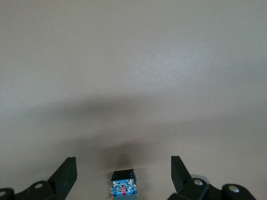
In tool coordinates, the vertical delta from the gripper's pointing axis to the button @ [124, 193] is 8 cm down.
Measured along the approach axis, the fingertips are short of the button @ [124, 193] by 5 cm.
